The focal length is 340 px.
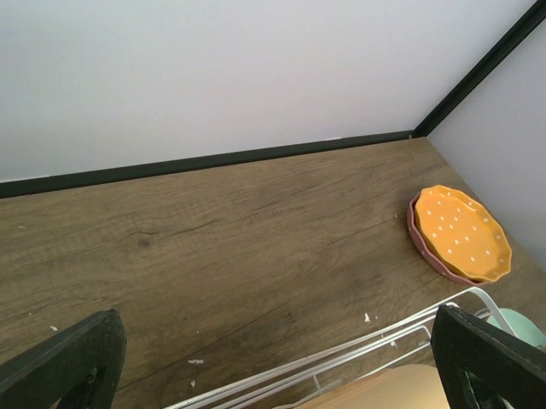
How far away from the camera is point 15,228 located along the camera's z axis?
33.9 cm

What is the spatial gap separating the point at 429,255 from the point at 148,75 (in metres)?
0.489

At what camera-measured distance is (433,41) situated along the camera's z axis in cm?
59.3

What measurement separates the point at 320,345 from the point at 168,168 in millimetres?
318

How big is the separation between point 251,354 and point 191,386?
0.069m

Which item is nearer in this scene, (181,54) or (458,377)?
(458,377)

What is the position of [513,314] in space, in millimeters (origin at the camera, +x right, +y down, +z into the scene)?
(376, 171, 525)

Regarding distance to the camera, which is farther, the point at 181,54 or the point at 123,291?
the point at 181,54

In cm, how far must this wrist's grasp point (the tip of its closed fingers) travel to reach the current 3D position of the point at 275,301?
32.5

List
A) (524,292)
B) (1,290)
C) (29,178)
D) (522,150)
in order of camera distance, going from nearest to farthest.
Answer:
(1,290) < (29,178) < (524,292) < (522,150)

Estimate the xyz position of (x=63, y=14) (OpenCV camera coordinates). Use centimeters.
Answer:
(-18.1, -16.5, 28.1)

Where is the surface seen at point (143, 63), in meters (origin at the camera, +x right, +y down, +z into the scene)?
(-0.142, -0.154, 0.354)

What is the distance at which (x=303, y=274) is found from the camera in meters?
0.449

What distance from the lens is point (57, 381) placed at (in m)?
0.068

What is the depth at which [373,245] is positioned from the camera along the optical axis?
21.10 inches

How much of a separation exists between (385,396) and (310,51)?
426 millimetres

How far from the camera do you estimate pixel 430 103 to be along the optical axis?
0.809 metres

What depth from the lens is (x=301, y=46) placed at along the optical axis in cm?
44.7

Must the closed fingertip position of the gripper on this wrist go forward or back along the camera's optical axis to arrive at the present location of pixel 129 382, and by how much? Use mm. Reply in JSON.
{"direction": "forward", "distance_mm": 207}

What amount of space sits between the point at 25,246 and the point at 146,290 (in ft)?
0.414

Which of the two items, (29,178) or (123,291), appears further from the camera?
(29,178)

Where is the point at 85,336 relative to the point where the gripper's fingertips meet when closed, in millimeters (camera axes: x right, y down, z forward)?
(-45, -5, -18)

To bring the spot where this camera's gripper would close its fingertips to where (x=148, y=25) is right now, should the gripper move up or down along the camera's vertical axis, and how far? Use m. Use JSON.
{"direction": "up", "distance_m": 0.213}

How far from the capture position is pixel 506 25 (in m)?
0.674

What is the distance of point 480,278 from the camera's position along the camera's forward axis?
0.540 m

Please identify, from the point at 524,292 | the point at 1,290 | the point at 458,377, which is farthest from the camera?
the point at 524,292

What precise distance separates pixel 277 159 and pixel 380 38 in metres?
0.248
